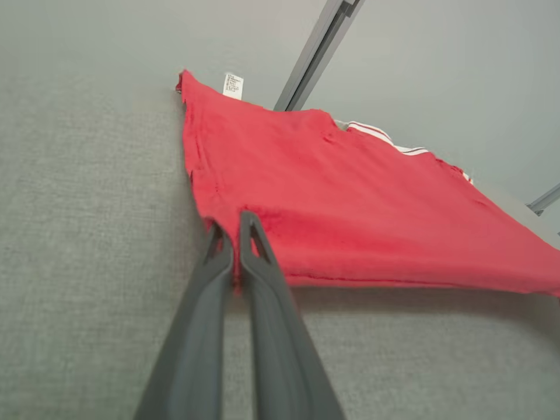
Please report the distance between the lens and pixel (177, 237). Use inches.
That's 6.4 in.
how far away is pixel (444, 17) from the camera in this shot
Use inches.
It's about 22.8 in away.
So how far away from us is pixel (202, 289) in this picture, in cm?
I'd say 7.0 cm.
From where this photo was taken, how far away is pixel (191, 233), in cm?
About 16.7 cm.
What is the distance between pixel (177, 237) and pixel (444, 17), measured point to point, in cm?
I get 69.0 cm.
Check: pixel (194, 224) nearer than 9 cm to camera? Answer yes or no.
no
